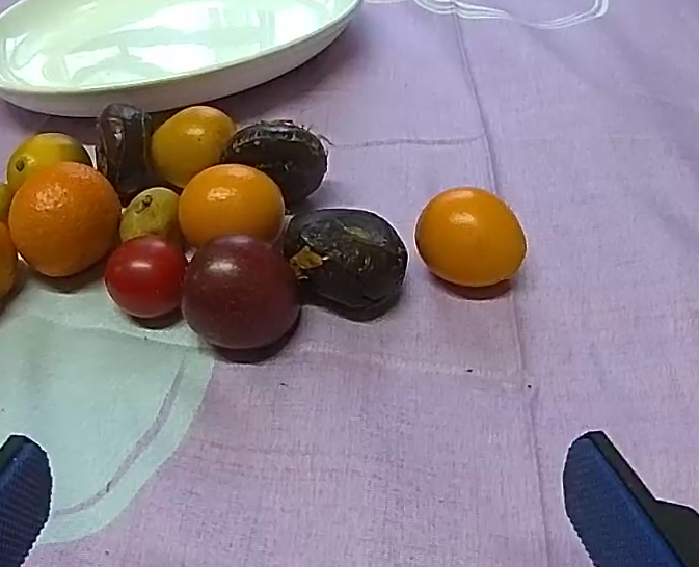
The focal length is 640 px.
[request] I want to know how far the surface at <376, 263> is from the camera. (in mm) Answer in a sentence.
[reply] Seen from the camera, the surface at <376, 263> lies at a depth of 211 mm.
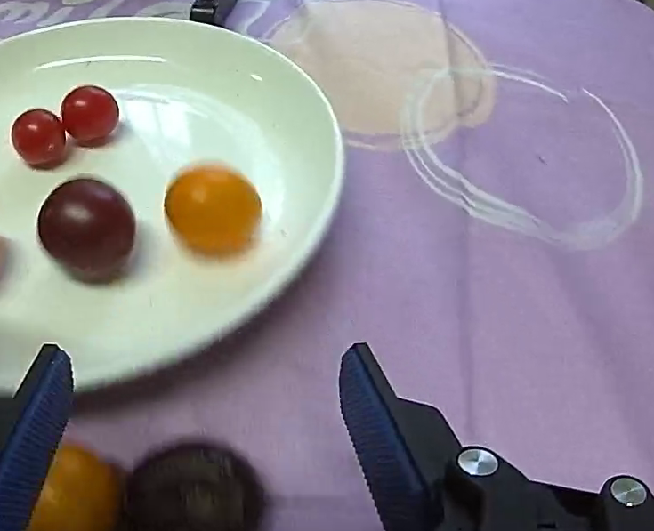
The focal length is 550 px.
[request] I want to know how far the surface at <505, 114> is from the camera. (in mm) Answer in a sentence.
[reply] Seen from the camera, the surface at <505, 114> lies at a depth of 304 mm.
